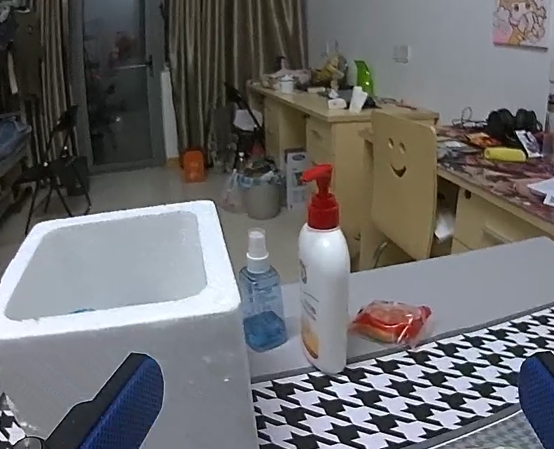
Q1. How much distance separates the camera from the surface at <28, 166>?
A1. ~327.8 cm

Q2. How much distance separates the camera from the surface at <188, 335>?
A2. ~23.8 cm

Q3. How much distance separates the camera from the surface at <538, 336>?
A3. ~42.0 cm

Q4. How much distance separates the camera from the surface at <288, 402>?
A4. ~37.4 cm

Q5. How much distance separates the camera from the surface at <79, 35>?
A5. ~329.0 cm

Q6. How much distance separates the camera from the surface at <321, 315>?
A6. ~37.9 cm

